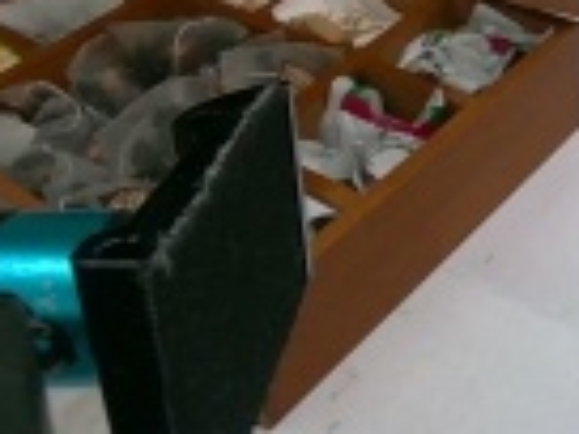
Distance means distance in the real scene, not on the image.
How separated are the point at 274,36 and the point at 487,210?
0.120 meters

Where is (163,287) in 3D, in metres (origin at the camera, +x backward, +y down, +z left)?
(-0.080, 0.006, 0.010)

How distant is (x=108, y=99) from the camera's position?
41.9cm

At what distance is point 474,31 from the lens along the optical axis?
37.7 cm

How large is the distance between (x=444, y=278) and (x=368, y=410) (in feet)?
0.203

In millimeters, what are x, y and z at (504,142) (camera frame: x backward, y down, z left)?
(-352, -29, -83)

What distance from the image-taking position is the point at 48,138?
1.344 ft

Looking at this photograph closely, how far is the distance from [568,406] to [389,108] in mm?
138

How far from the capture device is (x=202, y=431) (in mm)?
87

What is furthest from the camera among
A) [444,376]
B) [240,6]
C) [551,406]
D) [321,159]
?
[240,6]

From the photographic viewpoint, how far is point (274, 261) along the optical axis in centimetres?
10.4

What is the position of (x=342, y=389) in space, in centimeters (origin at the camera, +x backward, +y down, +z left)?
(-32.2, 5.9, -1.9)

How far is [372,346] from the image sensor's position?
0.332 m

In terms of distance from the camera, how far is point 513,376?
307 mm

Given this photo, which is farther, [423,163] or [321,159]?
[321,159]

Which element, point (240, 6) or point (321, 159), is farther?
point (240, 6)

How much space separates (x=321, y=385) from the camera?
0.325 m

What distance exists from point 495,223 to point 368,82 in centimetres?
7.6

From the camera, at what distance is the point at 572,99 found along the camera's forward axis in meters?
0.378

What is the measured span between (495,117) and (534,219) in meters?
0.047

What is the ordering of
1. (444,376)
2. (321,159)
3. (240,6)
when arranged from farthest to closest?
1. (240,6)
2. (321,159)
3. (444,376)

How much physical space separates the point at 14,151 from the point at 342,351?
165 millimetres
